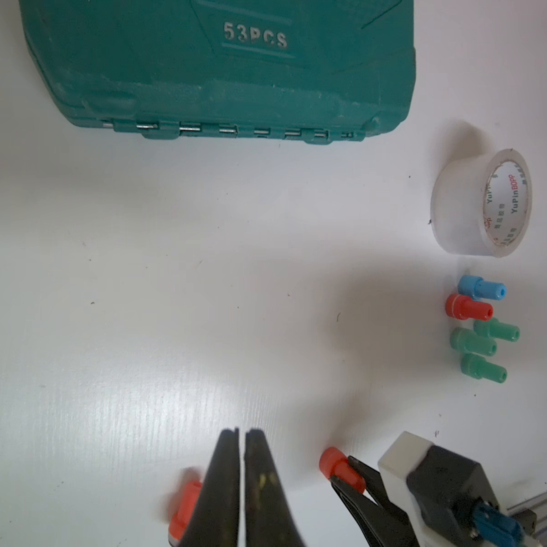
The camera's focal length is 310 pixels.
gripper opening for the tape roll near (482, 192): 10.7 centimetres
